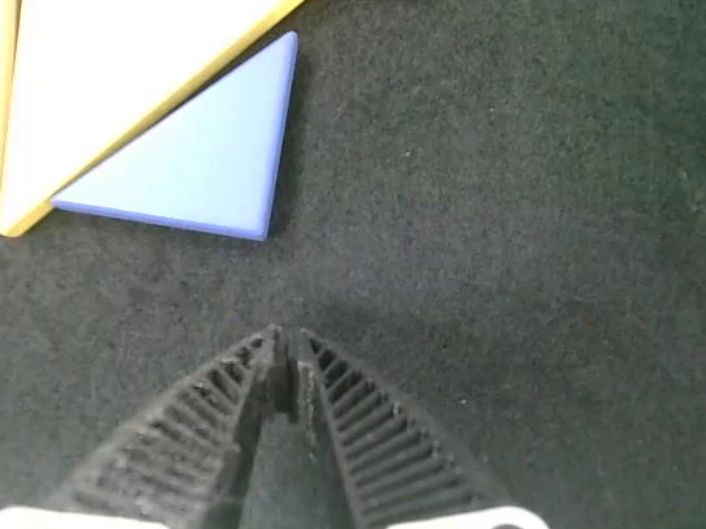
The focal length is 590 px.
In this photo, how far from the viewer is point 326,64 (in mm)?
141

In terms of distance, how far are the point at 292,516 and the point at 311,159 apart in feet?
0.272

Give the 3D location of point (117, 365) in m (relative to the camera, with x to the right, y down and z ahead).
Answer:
(-0.055, 0.024, 0.136)

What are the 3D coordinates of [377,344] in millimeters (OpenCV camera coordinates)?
(6, 19, 139)

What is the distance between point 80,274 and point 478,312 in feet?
0.307

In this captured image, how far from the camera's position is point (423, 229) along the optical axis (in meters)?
0.140

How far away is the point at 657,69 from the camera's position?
144mm

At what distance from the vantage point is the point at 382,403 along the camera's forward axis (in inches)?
4.14

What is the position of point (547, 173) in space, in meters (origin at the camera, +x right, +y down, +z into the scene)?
(0.046, -0.021, 0.142)

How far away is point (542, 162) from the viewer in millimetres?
142

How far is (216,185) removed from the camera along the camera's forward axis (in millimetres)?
132

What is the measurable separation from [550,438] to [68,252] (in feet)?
0.393

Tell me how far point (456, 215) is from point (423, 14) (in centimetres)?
4.9

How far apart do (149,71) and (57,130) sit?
0.080ft

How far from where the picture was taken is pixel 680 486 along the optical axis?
140 millimetres

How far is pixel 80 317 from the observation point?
5.36 inches

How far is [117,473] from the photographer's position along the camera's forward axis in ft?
0.278
